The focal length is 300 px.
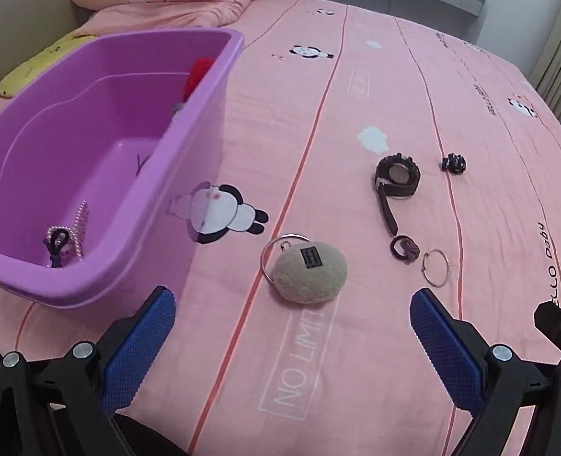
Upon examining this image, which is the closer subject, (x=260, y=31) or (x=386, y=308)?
(x=386, y=308)

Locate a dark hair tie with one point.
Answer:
(55, 243)

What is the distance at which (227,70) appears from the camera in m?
0.24

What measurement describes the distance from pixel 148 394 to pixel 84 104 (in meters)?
0.39

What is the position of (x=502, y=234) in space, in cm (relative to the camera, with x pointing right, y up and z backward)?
(35.8, -1.8, -37.6)

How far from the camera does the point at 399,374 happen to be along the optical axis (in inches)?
10.26

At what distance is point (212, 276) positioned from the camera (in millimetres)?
316

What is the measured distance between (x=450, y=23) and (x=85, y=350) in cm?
314.7

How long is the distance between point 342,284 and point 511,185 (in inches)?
17.74

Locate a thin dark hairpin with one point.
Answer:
(144, 162)

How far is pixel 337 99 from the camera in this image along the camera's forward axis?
55.8cm

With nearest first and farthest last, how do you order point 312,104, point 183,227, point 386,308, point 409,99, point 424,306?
point 424,306 → point 183,227 → point 386,308 → point 312,104 → point 409,99

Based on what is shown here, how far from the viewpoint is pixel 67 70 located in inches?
10.83

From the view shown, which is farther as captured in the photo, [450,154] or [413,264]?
[450,154]

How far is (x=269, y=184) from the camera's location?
0.40 metres

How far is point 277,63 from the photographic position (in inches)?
25.29

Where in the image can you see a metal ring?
(262, 259)

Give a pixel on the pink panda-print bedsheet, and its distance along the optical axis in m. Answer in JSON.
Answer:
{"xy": [341, 365], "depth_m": 0.267}

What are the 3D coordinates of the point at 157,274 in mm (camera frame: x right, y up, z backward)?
(-94, -36, -210)

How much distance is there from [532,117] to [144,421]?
122.4 centimetres

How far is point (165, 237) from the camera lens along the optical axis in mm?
215
